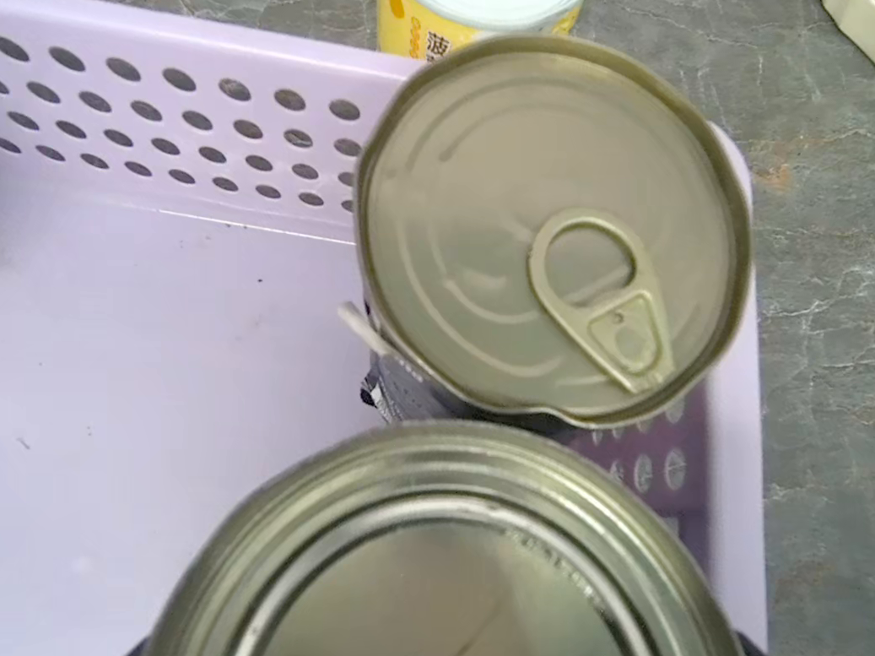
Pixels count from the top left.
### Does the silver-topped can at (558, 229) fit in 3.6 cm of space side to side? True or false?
false

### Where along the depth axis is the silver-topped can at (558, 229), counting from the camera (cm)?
10.2 cm

